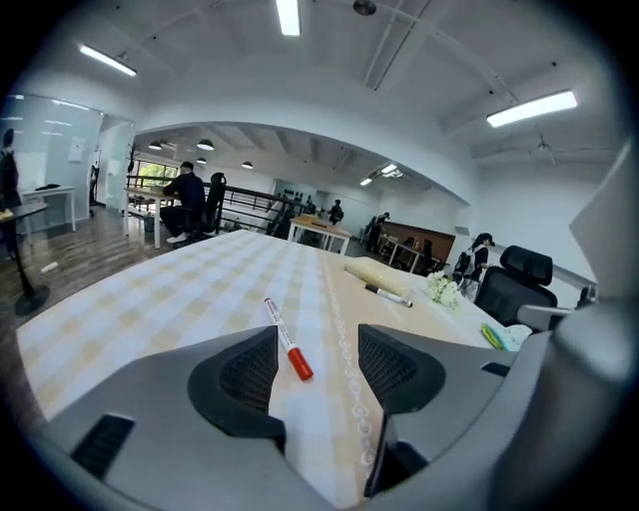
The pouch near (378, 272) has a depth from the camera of 20 inches.
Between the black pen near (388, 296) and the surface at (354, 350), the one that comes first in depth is the surface at (354, 350).
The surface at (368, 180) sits 179 inches from the camera.
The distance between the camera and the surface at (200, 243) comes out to 17 inches.
